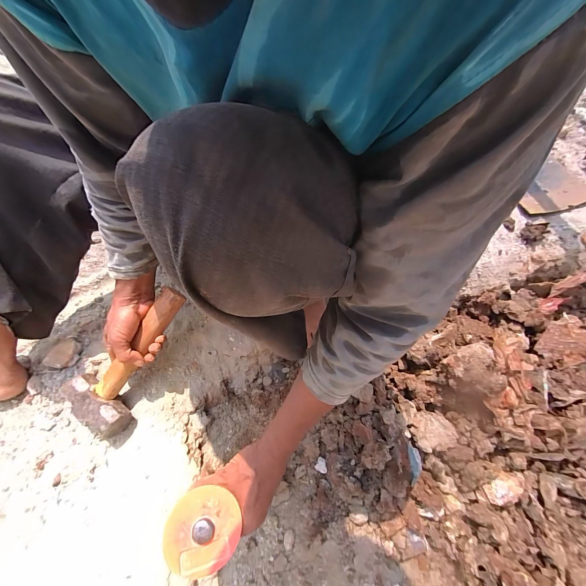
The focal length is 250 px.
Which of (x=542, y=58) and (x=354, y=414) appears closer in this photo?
(x=542, y=58)

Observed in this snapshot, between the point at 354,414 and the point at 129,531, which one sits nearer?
the point at 129,531

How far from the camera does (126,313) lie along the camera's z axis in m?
0.390

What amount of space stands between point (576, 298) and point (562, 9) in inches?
28.73

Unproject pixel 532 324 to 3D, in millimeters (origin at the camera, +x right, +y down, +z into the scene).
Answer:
(502, 66, 529)

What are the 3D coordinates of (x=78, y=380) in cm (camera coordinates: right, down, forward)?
(-34.8, 14.1, 41.0)

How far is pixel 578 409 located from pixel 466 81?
636mm

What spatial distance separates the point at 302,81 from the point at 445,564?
0.717m

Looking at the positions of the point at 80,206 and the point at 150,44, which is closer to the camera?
the point at 150,44

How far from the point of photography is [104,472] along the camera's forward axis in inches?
15.27

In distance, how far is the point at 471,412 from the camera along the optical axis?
18.54 inches

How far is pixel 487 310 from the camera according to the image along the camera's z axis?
0.545 metres

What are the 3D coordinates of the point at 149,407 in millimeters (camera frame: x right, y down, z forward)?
(-249, 198, 439)

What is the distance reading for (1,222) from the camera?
0.353m

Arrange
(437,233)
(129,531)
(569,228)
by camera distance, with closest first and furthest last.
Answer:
(437,233)
(129,531)
(569,228)

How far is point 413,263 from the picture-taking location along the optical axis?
0.196m

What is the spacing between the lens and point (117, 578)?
0.321m

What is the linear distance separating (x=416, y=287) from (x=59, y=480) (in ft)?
1.886

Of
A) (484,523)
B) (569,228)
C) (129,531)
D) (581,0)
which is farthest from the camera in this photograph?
(569,228)

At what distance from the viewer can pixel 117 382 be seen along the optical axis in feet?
1.321

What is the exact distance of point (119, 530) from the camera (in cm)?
34.9

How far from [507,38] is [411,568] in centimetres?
67.5

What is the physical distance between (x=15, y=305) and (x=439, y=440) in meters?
0.714
